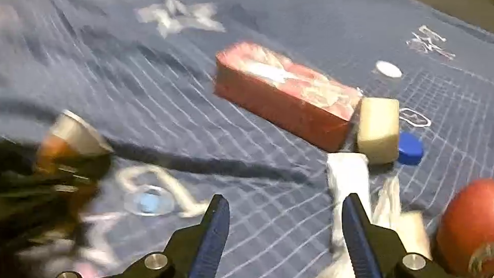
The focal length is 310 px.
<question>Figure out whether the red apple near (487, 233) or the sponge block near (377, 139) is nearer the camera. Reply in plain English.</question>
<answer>The red apple is the nearer one.</answer>
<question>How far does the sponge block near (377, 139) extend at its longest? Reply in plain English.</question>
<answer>About 5.7 centimeters, I think.</answer>
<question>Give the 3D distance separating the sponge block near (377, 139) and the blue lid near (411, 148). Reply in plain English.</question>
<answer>Roughly 5.6 centimeters.</answer>
